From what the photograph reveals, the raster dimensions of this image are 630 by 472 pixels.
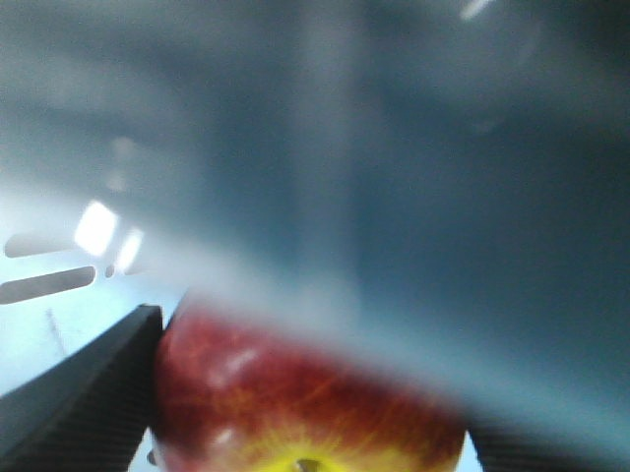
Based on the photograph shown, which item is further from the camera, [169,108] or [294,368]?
[169,108]

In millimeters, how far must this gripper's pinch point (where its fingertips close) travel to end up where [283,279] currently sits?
20

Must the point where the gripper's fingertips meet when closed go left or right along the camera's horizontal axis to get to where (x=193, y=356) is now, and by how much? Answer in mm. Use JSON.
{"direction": "left", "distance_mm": 23}

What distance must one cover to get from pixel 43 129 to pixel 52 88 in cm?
1.2

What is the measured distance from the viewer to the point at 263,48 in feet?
0.42

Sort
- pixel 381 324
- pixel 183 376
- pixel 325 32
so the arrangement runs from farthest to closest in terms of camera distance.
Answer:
pixel 325 32 → pixel 381 324 → pixel 183 376

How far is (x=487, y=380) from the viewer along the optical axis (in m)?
0.10

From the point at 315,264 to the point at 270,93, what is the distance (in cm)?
4.7

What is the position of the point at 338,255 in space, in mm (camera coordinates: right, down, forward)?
(5, 9, 130)

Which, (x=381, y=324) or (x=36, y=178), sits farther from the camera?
(x=36, y=178)

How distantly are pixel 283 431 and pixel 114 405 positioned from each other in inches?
1.14

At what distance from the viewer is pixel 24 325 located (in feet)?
0.53

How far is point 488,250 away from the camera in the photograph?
0.10m

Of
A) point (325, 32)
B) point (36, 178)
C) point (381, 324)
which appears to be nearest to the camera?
point (381, 324)

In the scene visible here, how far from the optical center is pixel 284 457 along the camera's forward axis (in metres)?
0.09

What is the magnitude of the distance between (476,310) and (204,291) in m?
0.06

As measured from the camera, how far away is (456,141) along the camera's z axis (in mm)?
117

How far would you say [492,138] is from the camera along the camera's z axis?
0.12 metres

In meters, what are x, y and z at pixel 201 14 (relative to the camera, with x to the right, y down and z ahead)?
(-0.032, -0.055, 0.130)

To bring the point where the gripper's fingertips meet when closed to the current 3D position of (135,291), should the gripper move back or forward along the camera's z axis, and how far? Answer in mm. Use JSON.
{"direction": "forward", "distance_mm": 39}

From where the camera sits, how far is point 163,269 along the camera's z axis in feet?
0.51

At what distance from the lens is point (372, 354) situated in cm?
11.0

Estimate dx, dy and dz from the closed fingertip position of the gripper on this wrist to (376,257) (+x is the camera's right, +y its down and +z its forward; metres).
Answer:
(0.014, -0.021, 0.001)

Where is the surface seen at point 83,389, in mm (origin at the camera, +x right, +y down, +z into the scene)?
(-38, 27, 78)

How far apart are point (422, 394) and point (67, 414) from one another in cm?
5.4

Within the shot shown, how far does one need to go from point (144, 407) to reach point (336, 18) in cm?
10.1

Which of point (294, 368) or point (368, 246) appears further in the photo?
point (368, 246)
